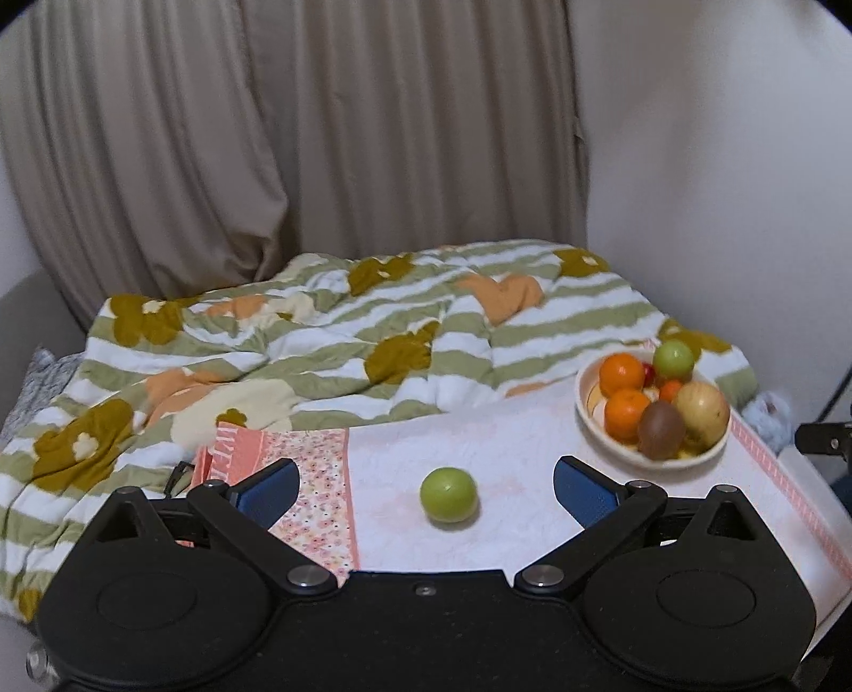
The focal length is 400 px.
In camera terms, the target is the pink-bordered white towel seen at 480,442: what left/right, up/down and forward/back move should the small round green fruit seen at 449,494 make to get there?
1.6 inches right, then 1.1 inches up, then 3.8 inches forward

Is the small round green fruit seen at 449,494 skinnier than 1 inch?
No

